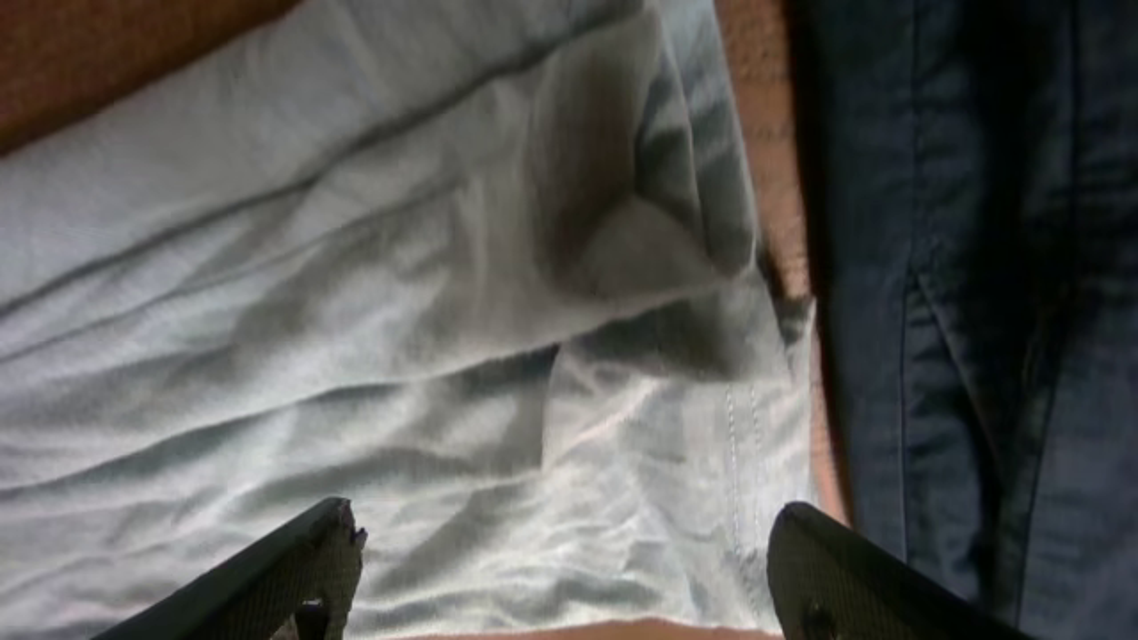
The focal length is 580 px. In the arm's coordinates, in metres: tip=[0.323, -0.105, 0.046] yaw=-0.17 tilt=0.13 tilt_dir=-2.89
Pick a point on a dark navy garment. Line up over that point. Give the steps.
Dark navy garment: at (969, 96)
Spot straight below the gripper: (578, 431)
Error right in the picture ≈ 0.063 m
Error up in the picture ≈ 0.064 m
Picture right, in the arm's axes = (cos(yaw), sin(yaw)) = (cos(-0.17), sin(-0.17)) = (0.986, -0.169)
Picture up, in the arm's axes = (-sin(yaw), cos(yaw)) = (0.169, 0.986)
Move = error right × picture right + error up × picture up = 0.063 × (0.986, -0.169) + 0.064 × (0.169, 0.986) = (0.073, 0.052) m
Goal = tip + move = (0.323, -0.105) + (0.073, 0.052) = (0.396, -0.053) m
Distance to move = √(0.073² + 0.052²) = 0.090 m
Lined up already (within 0.02 m)? 0.090 ≥ 0.02, so no
